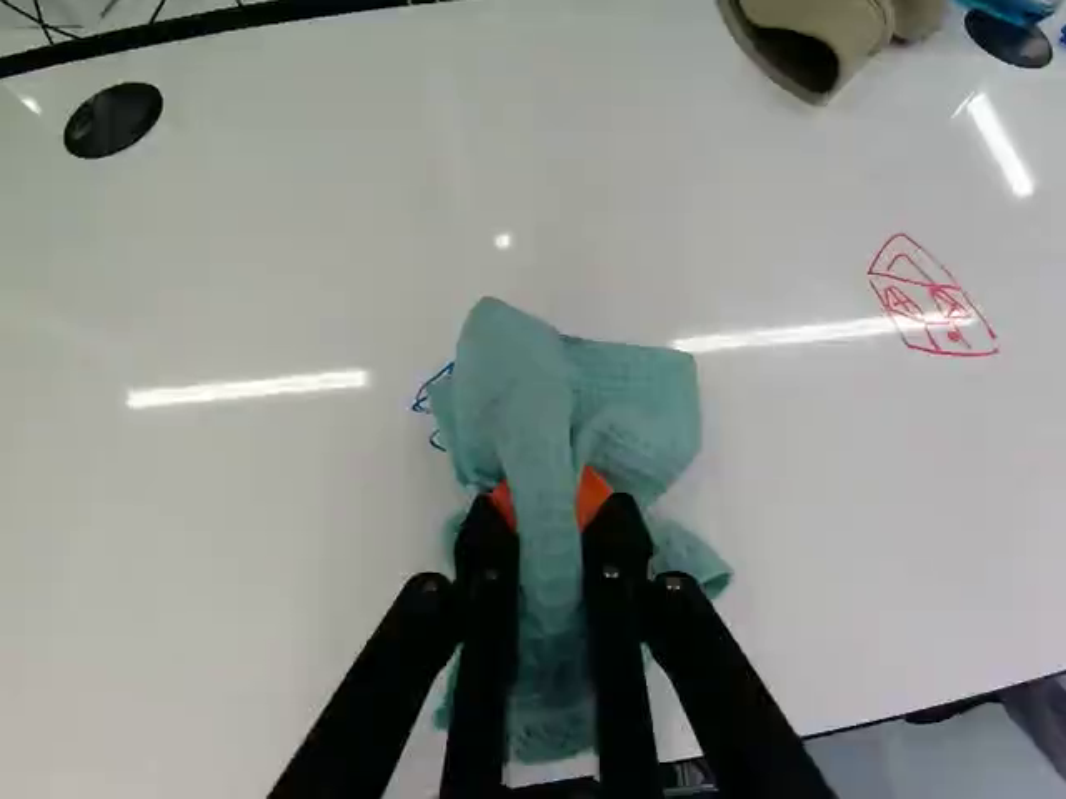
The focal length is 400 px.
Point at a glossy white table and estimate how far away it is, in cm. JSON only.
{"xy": [252, 585], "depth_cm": 21.4}
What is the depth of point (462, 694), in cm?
9.3
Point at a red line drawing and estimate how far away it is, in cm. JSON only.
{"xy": [933, 302], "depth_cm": 26.9}
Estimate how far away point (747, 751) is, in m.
0.082
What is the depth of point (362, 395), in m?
0.251
